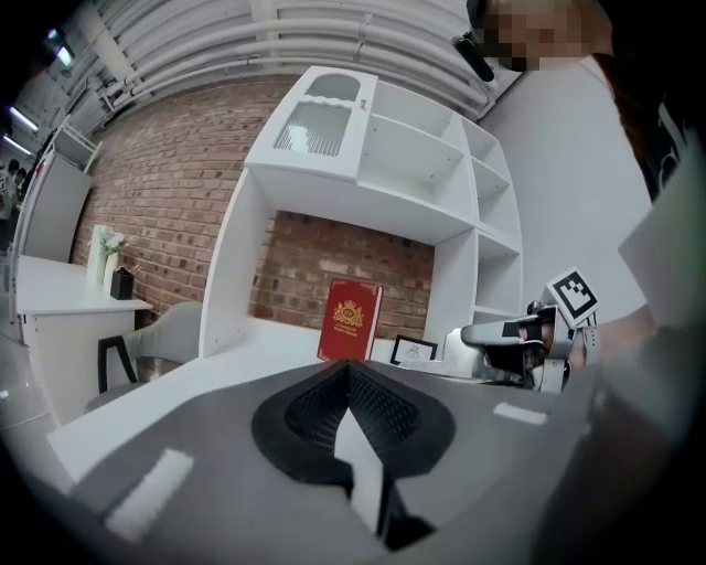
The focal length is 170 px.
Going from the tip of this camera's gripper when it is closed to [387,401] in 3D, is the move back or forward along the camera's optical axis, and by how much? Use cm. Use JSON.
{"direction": "back", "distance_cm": 4.0}

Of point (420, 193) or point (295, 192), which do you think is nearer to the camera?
point (295, 192)

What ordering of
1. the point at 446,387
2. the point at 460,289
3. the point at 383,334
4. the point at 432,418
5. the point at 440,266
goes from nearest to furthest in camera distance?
1. the point at 432,418
2. the point at 446,387
3. the point at 460,289
4. the point at 440,266
5. the point at 383,334

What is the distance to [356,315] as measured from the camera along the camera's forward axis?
1.597ft

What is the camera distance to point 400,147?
1.786 feet

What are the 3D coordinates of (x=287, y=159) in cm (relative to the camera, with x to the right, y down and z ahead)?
(-15.9, -30.6, 35.3)

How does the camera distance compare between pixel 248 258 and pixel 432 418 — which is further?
pixel 248 258

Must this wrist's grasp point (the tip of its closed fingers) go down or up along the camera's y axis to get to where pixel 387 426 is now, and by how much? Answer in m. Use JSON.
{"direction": "down", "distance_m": 0.021}

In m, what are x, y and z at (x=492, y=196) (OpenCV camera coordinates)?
(0.714, -0.418, 0.632)

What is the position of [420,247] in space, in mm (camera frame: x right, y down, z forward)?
(340, -156, 756)

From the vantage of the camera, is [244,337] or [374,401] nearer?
[374,401]

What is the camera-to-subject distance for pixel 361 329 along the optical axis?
1.541 ft

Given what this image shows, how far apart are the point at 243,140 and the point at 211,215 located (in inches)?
18.67

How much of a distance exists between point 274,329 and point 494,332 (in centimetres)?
61.0

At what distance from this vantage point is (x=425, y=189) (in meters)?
0.707

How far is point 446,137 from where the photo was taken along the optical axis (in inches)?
23.48

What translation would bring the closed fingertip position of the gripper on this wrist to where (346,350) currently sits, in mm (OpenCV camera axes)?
(-18, 158, 367)

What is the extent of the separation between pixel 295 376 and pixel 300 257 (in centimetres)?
62.5

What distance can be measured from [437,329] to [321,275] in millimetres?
495

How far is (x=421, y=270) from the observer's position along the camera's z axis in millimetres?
749

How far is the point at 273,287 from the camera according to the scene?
25.17 inches

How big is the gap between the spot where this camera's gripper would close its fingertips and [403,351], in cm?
55.3

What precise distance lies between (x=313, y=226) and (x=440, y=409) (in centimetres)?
71.5

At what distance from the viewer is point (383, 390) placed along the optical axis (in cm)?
7.3

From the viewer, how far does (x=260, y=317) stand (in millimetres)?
622

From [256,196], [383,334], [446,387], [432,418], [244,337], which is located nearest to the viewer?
[432,418]

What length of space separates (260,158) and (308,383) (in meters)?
0.502
